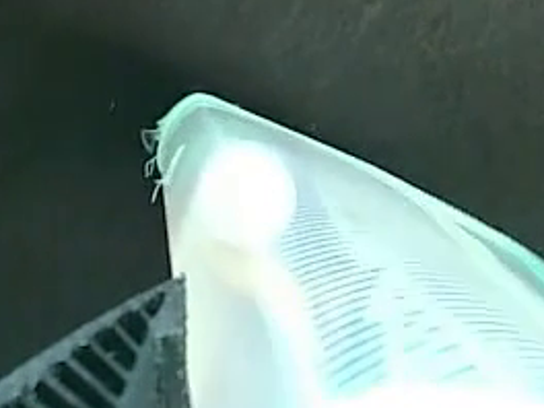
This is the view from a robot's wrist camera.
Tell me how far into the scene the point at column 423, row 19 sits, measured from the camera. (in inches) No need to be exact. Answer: 9 inches
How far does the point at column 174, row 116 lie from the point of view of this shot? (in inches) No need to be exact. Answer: 9 inches
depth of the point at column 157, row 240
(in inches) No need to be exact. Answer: 9 inches
